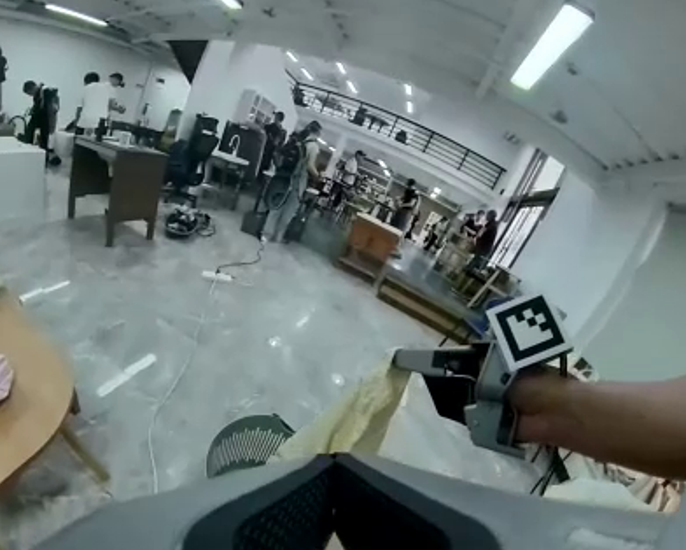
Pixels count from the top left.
Tell me the distance from the viewpoint to pixel x=562, y=431. -> 0.18 m
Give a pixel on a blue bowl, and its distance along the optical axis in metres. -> I'd need a view that shows the blue bowl, and this one doesn't.
Distance to pixel x=174, y=237 exceeds distance to the basket seen at x=242, y=445 by how much? -> 1.59 m
